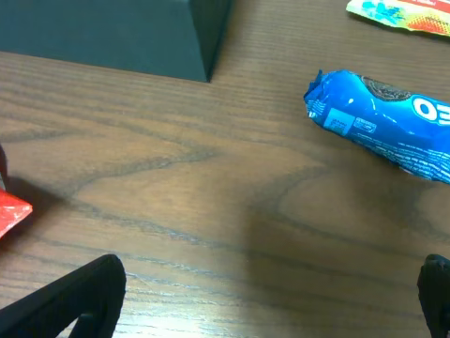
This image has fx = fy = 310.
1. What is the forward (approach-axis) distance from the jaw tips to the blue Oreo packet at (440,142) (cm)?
approximately 10.9 centimeters
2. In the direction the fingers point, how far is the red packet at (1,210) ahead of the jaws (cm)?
approximately 7.2 centimeters
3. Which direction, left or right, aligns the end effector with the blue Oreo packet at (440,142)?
right
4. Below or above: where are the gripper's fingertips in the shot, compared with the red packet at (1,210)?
below
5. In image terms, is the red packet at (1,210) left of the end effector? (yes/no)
yes
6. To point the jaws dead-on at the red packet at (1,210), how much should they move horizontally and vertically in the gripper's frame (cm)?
15.3 centimeters left, 2.2 centimeters down
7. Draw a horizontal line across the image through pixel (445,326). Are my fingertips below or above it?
above
